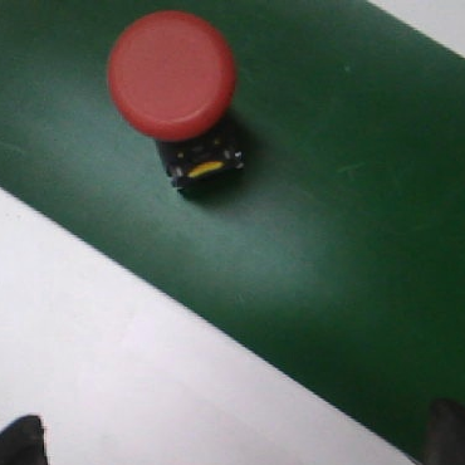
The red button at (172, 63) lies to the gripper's left.
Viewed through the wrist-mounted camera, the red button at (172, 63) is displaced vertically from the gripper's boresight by 68 mm up.
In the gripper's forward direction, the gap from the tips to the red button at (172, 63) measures 95 mm.
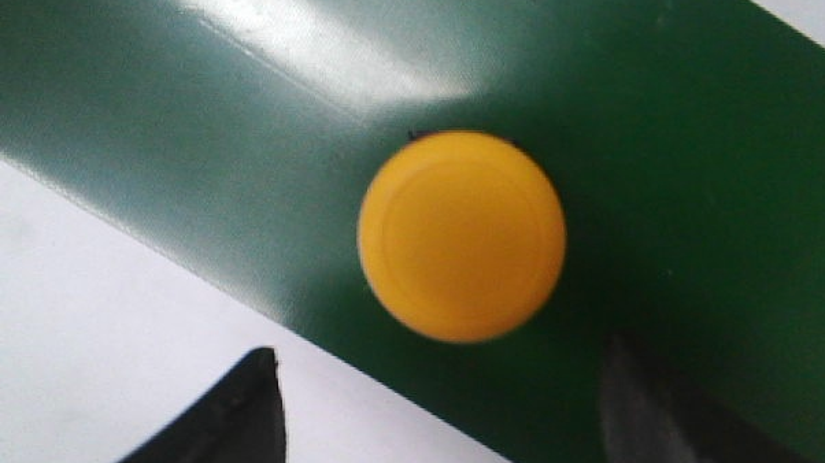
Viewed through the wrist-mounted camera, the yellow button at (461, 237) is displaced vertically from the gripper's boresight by 18 mm up.
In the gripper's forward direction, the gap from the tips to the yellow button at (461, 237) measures 26 mm.
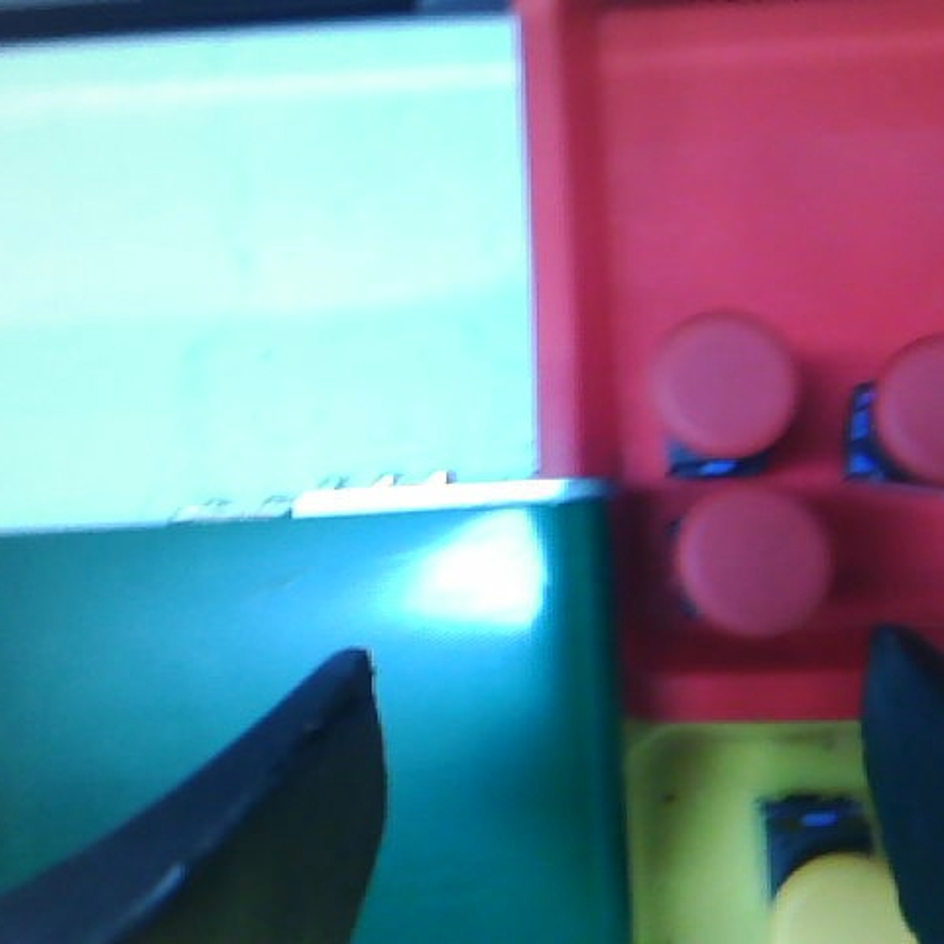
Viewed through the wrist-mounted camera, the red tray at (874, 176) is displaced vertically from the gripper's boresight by 43 mm up.
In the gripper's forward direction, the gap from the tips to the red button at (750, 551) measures 112 mm.
